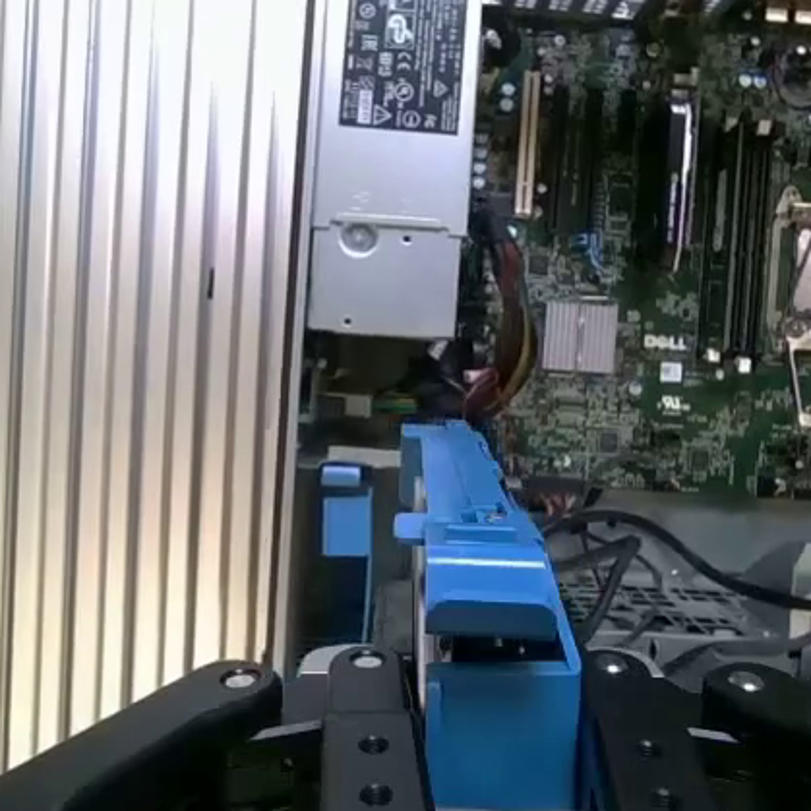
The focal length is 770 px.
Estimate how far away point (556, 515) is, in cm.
48.5
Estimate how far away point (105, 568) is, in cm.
51.5
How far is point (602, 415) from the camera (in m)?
0.48
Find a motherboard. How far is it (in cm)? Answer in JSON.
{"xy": [738, 221], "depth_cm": 47.7}
